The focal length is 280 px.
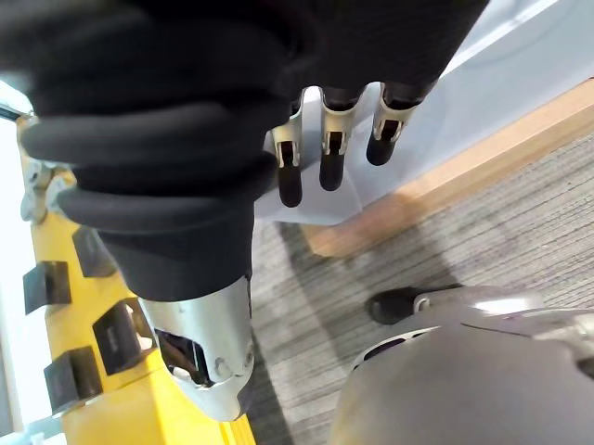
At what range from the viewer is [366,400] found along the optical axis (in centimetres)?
16.8

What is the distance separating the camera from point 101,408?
0.569 metres

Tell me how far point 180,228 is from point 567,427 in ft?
0.445

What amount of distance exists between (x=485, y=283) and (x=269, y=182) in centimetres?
58.4

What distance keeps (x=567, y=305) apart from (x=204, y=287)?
0.632 meters

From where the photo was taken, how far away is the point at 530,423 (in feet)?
0.321

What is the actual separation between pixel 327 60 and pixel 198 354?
0.085m

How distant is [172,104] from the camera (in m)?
0.048

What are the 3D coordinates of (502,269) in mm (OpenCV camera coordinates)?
(380, 66, 511)

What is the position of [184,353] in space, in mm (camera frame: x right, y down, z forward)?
(-32, 36, 84)

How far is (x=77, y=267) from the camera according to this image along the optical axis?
647 millimetres

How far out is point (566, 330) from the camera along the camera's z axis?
5.34 inches

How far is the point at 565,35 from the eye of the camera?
0.248m

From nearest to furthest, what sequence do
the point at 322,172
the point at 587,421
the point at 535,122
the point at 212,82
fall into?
the point at 212,82 < the point at 587,421 < the point at 322,172 < the point at 535,122

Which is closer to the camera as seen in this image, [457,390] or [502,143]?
[457,390]

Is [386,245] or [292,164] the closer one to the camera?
[292,164]

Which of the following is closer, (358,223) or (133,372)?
(358,223)

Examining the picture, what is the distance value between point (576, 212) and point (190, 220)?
0.656m

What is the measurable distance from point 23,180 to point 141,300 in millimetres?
945

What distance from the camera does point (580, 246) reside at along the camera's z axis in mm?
471

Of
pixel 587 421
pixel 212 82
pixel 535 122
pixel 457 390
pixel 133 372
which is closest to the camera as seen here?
pixel 212 82

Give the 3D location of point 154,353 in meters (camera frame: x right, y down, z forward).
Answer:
(-0.254, 0.226, 0.527)

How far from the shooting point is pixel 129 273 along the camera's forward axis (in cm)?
7.2
